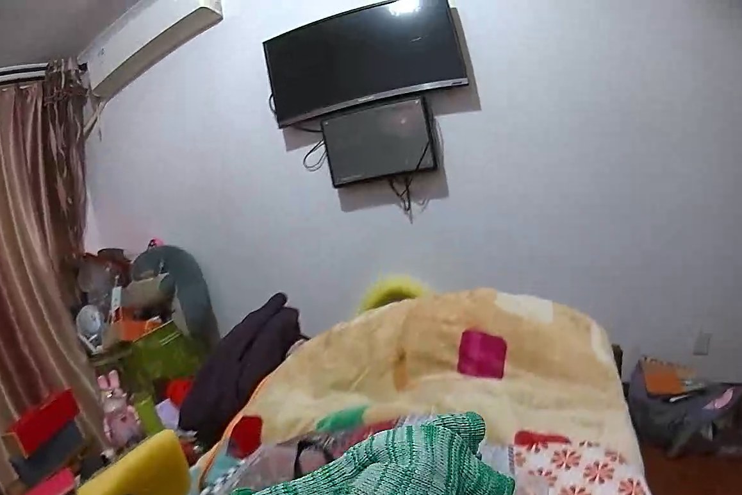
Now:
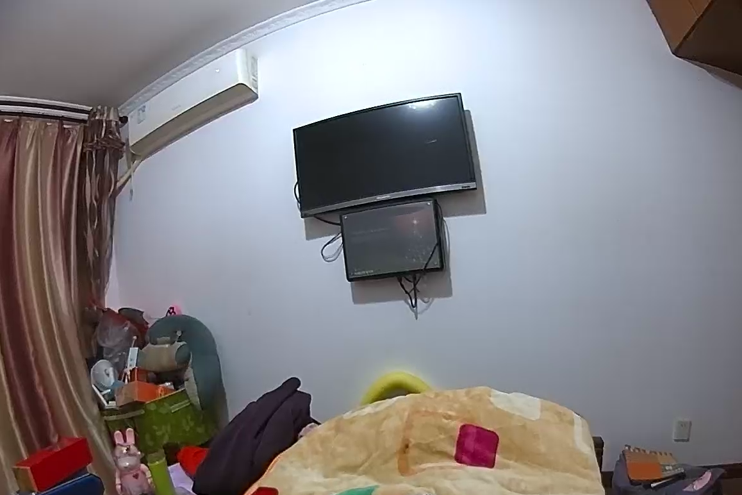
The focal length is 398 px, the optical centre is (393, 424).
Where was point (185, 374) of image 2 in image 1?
[172, 305]
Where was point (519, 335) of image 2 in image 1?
[524, 235]
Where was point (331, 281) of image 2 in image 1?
[317, 191]
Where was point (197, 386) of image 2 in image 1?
[185, 315]
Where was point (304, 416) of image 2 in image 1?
[292, 333]
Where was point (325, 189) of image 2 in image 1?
[302, 98]
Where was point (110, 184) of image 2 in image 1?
[76, 130]
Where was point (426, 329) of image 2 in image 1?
[422, 232]
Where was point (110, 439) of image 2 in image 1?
[97, 385]
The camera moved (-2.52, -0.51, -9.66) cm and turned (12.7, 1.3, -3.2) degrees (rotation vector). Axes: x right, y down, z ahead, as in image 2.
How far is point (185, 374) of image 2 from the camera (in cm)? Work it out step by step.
In image 1: (172, 305)
Lens distortion: too large to triangulate
Depth by eye ≈ 172.5 cm
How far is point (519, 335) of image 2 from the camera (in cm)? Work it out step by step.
In image 1: (524, 235)
Lens distortion: too large to triangulate
Depth by eye ≈ 149.7 cm
